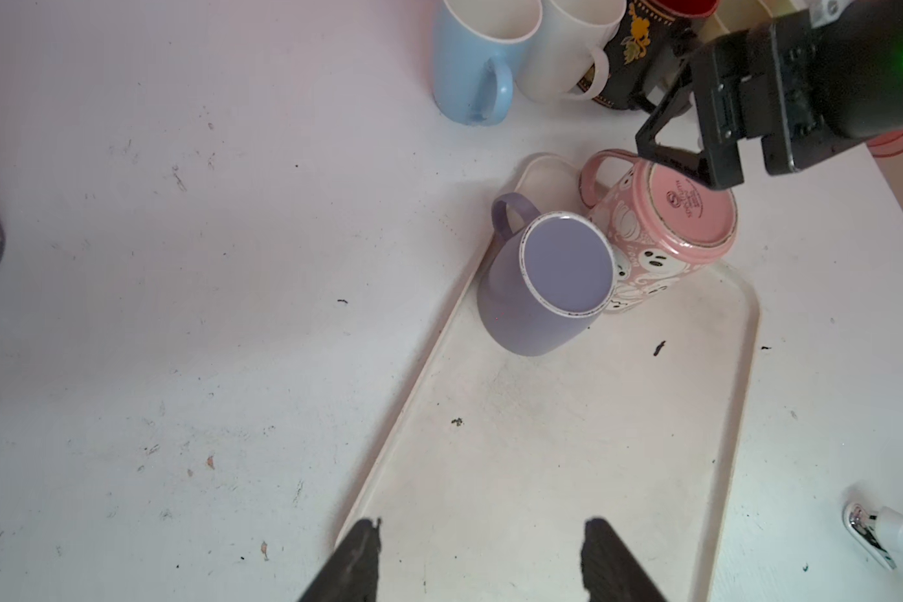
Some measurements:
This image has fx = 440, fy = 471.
To come in line with the gripper, the pink ghost-print mug has to travel across the image to the left.
To come in line with the gripper, the handle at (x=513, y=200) has to travel across the image to the left.
